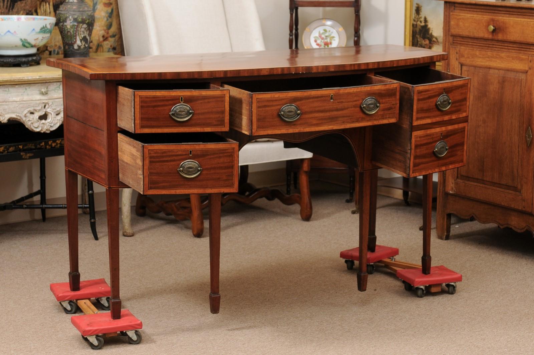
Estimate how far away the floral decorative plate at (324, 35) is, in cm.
487.5
